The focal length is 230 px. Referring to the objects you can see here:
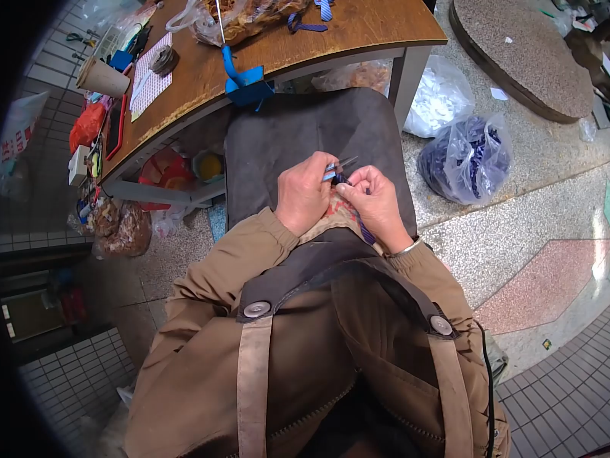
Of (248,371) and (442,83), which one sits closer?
(248,371)

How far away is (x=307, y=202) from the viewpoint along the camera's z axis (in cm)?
30.4

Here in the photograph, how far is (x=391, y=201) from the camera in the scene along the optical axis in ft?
1.04

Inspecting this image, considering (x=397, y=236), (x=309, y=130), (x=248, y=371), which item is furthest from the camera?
(x=309, y=130)

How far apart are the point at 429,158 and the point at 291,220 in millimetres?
721

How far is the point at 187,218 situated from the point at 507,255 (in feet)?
5.43

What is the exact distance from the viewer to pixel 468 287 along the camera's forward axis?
0.83 meters

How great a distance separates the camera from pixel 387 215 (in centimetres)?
30.9

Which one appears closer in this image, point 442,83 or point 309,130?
point 309,130

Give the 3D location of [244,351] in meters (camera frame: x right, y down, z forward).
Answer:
(-0.049, 0.091, 0.157)

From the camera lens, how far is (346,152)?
0.38m

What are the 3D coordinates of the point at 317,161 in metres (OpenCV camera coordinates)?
(0.015, -0.087, 0.296)

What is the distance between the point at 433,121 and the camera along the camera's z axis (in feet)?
2.45

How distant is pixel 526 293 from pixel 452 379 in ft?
3.72

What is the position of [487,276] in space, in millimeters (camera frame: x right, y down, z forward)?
(802, 221, 796)

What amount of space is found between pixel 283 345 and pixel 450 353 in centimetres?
13.6

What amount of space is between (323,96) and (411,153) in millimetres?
637

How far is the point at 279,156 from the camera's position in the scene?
1.426 feet

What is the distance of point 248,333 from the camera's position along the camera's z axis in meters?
0.17

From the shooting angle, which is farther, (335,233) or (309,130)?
(309,130)

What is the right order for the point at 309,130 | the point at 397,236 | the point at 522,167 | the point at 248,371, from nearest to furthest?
the point at 248,371
the point at 397,236
the point at 309,130
the point at 522,167

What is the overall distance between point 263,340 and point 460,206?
3.248 ft

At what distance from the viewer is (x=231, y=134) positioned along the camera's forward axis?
0.43m
